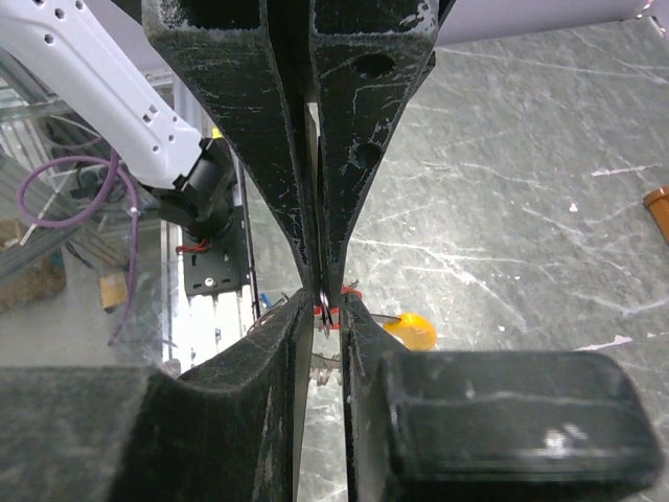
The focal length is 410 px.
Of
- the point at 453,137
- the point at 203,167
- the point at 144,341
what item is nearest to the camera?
the point at 203,167

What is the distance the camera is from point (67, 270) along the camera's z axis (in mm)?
667

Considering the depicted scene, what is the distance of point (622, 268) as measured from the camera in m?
0.52

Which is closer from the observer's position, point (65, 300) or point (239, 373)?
point (239, 373)

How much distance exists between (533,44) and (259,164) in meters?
0.73

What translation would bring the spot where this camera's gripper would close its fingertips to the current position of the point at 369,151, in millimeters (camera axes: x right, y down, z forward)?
(10, -41, -46)

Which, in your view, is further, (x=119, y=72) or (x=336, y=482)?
(x=336, y=482)

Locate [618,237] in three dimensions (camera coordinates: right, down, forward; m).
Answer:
(0.363, -0.013, 0.536)

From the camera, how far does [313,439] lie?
1.463 feet

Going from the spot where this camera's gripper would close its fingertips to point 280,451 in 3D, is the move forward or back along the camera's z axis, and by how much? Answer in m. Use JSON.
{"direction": "back", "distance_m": 0.077}

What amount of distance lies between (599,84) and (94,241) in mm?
829

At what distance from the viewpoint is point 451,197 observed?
0.56 metres

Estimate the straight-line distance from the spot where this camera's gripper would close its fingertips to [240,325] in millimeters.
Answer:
372

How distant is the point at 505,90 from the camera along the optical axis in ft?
2.08

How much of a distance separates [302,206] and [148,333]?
0.45 m

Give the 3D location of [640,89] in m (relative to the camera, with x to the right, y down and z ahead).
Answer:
(0.465, -0.247, 0.634)

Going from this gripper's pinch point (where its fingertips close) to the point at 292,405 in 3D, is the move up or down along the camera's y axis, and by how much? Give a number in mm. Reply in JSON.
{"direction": "down", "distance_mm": 18}

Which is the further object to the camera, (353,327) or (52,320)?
(52,320)

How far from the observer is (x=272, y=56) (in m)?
0.07

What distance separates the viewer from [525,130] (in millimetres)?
604

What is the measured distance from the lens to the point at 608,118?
2.008 feet

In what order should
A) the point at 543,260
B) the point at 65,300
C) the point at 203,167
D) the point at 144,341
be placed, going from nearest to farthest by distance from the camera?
1. the point at 203,167
2. the point at 144,341
3. the point at 543,260
4. the point at 65,300

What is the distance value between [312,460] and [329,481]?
0.091 feet

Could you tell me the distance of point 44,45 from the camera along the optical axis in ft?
0.93

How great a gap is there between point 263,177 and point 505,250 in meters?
0.48

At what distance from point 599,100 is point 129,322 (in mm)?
740

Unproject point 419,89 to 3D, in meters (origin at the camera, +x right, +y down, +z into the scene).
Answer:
(0.120, -0.246, 0.636)
